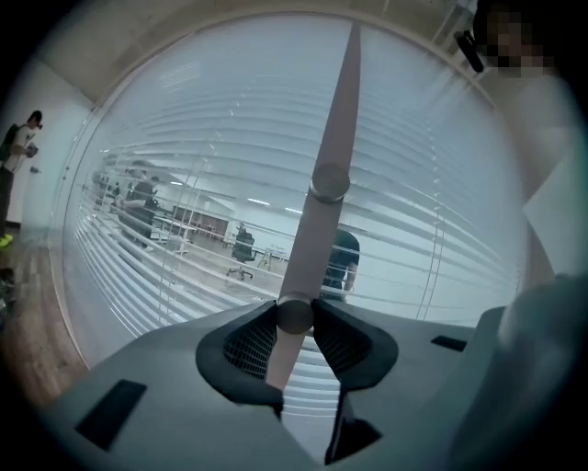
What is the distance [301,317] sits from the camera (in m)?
0.093

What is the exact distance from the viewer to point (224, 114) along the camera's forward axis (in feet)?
0.511

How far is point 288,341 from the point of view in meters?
0.104

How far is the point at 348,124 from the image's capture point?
0.367 feet

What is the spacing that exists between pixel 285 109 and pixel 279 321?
252 millimetres

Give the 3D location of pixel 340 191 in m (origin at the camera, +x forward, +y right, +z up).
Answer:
(0.103, 0.037, 0.034)

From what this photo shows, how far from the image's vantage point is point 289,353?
0.104m

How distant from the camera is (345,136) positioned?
111mm

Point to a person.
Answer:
[18,148]

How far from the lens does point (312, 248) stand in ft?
0.356

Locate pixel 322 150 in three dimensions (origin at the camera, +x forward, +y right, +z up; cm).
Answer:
(11.0, 2.5, 7.5)

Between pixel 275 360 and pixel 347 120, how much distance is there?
0.245 meters

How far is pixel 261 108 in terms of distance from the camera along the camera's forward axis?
15.8 centimetres
